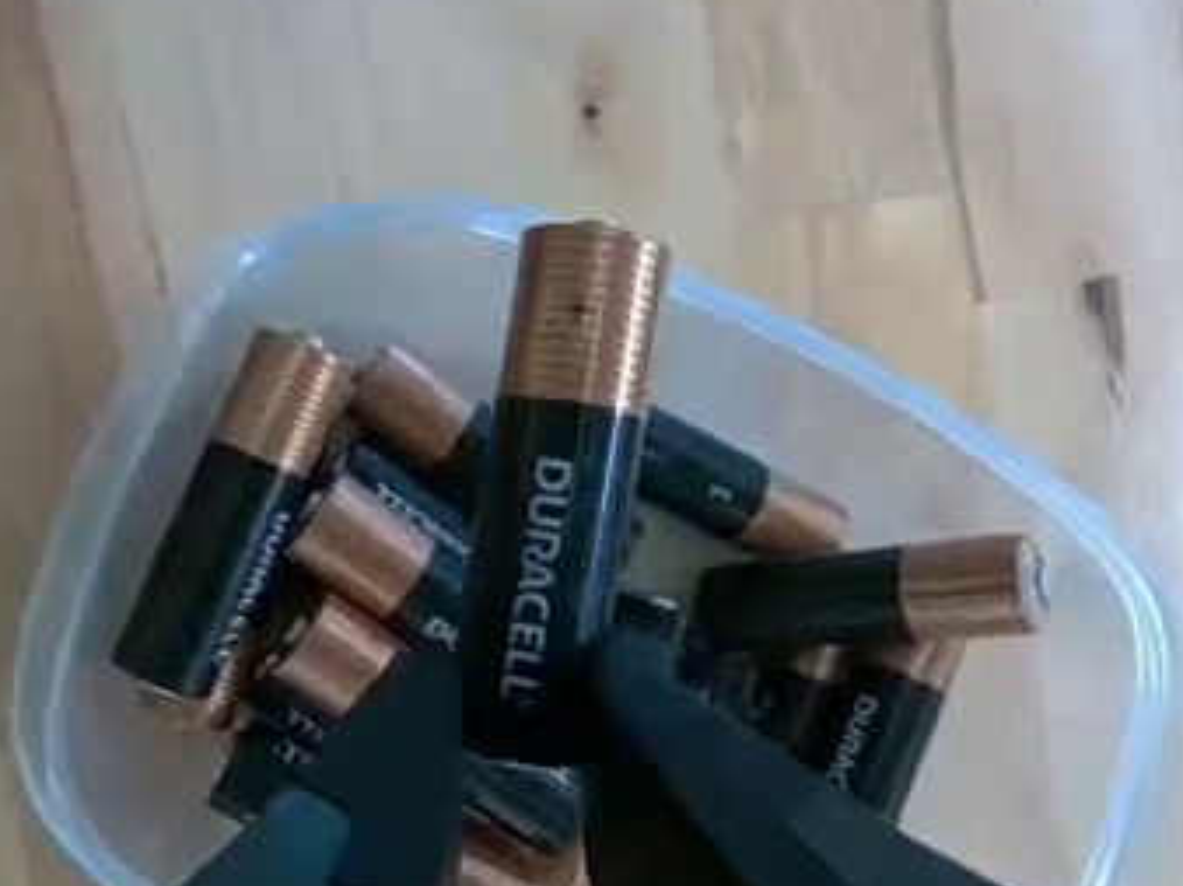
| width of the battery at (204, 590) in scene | 0.015 metres. |
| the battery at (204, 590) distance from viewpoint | 0.145 metres. |
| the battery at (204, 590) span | 0.048 metres. |
